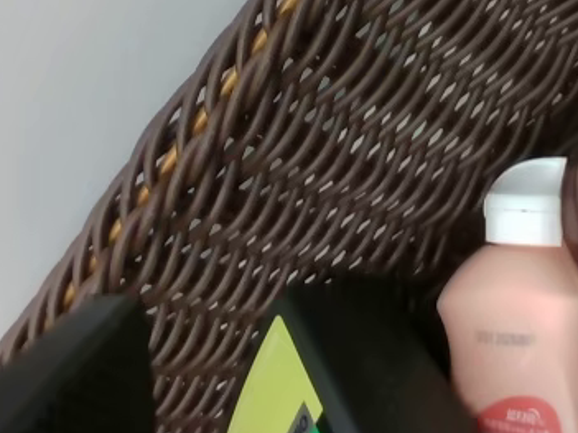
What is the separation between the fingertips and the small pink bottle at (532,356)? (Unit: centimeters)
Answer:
10.4
